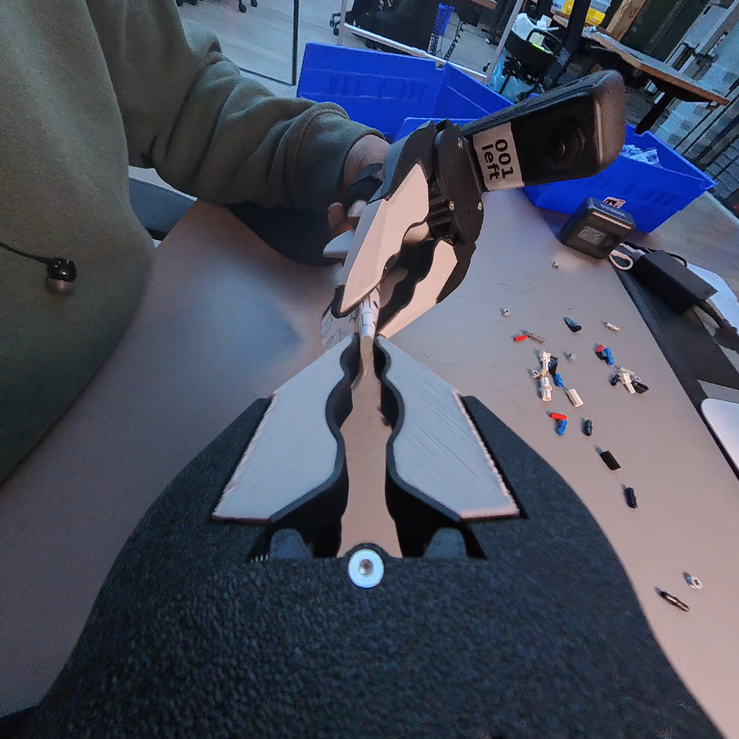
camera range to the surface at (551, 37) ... 1788 millimetres
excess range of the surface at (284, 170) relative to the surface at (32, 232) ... 127 millimetres
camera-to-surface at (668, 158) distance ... 583 millimetres
